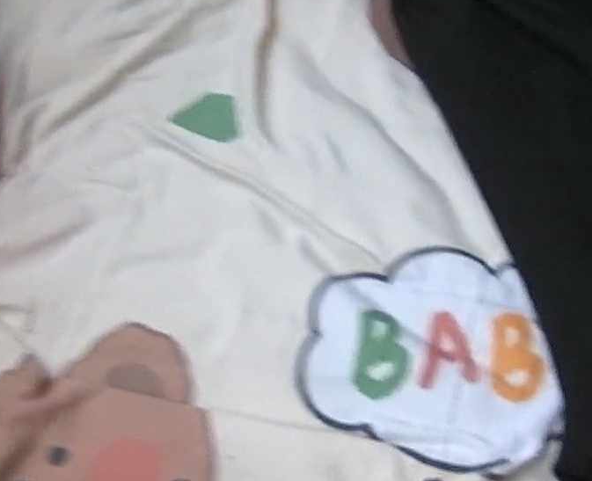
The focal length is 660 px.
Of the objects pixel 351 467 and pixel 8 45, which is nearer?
pixel 351 467

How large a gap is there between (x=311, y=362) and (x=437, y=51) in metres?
0.22

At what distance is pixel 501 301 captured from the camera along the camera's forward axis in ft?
1.10

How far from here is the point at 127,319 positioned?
0.36 meters

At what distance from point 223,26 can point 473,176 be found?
9.19 inches

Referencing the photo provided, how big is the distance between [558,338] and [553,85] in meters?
0.17

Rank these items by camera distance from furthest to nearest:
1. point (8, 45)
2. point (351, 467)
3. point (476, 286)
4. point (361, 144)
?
point (8, 45) → point (361, 144) → point (476, 286) → point (351, 467)

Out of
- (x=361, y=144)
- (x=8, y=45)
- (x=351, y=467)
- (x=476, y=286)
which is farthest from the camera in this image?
(x=8, y=45)

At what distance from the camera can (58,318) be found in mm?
361

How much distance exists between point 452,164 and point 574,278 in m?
0.11

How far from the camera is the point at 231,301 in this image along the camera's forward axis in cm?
35.5

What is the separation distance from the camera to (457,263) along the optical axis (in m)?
0.35

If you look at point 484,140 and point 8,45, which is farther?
point 8,45

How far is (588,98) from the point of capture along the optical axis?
38.2 centimetres

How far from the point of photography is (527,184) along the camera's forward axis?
354 mm

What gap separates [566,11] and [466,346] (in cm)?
26.5

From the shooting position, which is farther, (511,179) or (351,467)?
(511,179)

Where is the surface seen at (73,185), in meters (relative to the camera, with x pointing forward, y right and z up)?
(0.418, -0.149, 0.040)

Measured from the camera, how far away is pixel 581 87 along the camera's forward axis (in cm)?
38.7

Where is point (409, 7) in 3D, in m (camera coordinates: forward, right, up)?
(0.432, 0.078, 0.166)

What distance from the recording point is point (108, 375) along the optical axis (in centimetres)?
33.8

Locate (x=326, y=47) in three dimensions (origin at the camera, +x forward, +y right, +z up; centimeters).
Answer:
(45.9, 2.2, 14.2)

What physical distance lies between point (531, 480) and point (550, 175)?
173 mm
